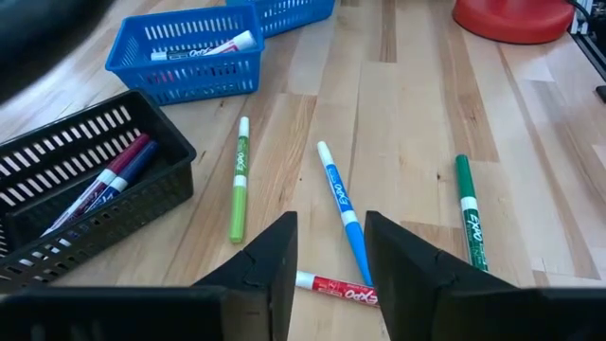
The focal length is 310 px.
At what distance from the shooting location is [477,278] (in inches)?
2.42

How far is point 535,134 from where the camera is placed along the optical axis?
11.57 inches

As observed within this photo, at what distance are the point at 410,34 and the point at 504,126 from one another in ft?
0.64

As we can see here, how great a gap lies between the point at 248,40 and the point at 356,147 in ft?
0.52

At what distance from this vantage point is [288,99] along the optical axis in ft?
1.11

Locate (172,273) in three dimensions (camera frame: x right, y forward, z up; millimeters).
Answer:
(-94, 217, -71)

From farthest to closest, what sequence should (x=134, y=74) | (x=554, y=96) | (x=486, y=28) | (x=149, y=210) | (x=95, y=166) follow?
(x=486, y=28)
(x=554, y=96)
(x=134, y=74)
(x=95, y=166)
(x=149, y=210)

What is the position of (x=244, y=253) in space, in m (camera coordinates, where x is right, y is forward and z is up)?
(-0.014, 0.073, -0.019)

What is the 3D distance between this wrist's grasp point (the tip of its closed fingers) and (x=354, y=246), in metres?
0.12

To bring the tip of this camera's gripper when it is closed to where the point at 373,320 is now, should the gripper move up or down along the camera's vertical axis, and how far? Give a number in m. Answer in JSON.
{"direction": "down", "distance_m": 0.074}

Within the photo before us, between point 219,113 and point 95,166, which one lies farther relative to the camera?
point 219,113

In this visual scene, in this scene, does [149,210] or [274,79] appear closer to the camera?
[149,210]

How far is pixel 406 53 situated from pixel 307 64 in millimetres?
130

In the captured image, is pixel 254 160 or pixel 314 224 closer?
pixel 314 224

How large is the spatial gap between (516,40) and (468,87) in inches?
5.09

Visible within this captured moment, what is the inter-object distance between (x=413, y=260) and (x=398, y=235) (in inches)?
0.57

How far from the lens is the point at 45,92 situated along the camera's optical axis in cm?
36.0

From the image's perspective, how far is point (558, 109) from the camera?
31.6 centimetres

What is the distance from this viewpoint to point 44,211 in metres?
0.25

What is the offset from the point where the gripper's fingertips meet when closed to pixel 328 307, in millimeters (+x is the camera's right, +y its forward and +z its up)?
(5, 91, -68)

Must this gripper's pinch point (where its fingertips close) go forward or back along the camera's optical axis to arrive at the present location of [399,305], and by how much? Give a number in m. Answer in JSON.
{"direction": "back", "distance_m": 0.032}

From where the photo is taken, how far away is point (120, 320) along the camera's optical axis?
36 mm

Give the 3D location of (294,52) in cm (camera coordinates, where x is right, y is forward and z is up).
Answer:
(-1.4, 40.2, 15.9)

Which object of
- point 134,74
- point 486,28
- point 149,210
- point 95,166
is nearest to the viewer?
point 149,210

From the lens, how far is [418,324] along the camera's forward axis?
68mm

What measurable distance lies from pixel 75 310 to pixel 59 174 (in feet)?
0.96

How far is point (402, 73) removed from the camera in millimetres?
365
